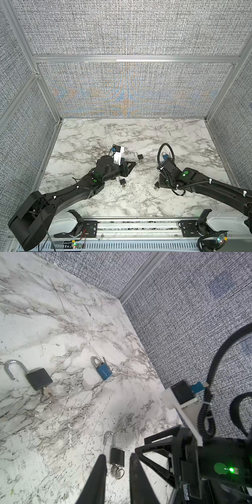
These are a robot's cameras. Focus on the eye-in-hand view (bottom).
Is the fingertip distance to the blue padlock @ (104,370) shorter than 60 cm? Return JSON. -> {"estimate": true}
